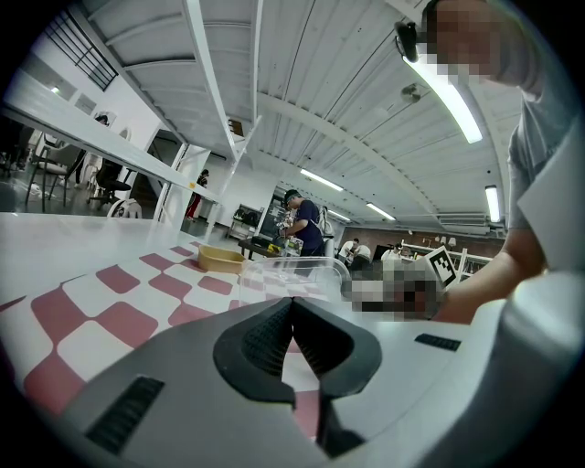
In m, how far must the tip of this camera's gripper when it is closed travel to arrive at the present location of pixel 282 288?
0.094

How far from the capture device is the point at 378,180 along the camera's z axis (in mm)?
2963

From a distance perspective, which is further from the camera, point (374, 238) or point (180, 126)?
point (374, 238)

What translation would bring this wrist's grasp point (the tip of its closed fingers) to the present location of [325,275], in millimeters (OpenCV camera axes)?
(44, 12, 94)

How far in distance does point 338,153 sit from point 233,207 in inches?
144.25

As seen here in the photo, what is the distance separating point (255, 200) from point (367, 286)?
4826mm

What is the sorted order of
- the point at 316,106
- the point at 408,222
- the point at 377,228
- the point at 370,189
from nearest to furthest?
the point at 316,106 → the point at 370,189 → the point at 408,222 → the point at 377,228

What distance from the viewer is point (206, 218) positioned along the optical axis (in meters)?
4.382

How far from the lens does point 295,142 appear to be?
2.814 meters

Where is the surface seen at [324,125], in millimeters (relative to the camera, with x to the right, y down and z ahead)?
(527, -1753, 1906)

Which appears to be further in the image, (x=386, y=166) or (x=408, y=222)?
(x=408, y=222)

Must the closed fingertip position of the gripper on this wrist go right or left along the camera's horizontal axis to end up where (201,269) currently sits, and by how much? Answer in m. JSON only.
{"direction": "left", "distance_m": 0.276}

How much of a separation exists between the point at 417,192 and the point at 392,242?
2.350 meters

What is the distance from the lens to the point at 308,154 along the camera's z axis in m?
3.117

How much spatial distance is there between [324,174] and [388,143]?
2109 millimetres

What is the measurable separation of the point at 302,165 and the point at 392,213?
3.615 m

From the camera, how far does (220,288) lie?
12.44 inches

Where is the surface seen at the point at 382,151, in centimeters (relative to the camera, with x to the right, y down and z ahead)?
(165.6, -149.2, 205.4)

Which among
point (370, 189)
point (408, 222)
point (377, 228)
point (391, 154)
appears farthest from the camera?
point (377, 228)

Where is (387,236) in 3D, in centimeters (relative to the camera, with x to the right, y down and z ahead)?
(354.6, 12.7, 457.6)

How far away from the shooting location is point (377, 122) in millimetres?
1553

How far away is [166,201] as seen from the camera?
1.100 meters

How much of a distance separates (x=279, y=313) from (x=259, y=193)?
193.30 inches

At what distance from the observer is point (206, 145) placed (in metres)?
1.024

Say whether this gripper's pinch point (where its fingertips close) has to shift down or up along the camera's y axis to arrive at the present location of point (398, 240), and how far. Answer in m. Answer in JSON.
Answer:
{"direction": "down", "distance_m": 0.225}

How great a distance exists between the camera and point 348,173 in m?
3.262

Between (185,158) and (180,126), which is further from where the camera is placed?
(185,158)
